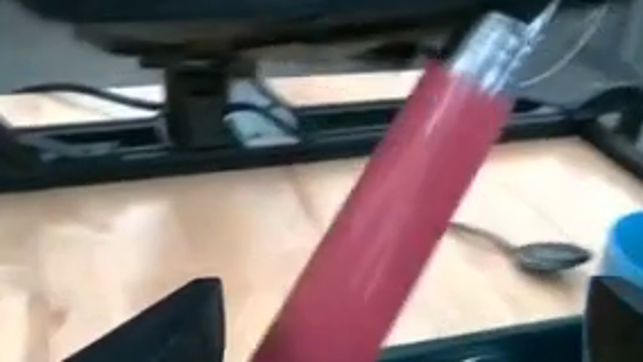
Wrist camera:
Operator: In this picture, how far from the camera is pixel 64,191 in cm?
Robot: Approx. 55.4 cm.
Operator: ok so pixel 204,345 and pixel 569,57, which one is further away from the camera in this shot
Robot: Pixel 569,57.
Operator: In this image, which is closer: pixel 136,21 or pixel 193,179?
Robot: Pixel 136,21.
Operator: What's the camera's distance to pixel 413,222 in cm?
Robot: Approx. 9.7 cm.
